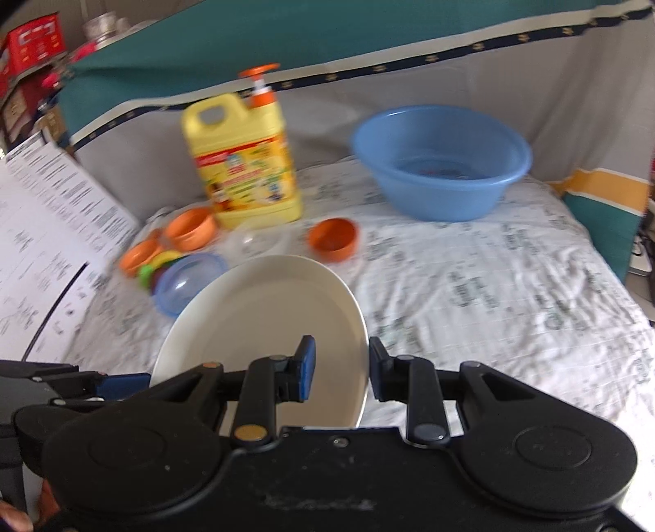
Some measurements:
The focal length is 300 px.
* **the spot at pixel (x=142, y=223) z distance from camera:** 69 centimeters.
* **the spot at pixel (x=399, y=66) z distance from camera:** 43 centimeters.
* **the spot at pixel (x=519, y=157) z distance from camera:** 36 centimeters.
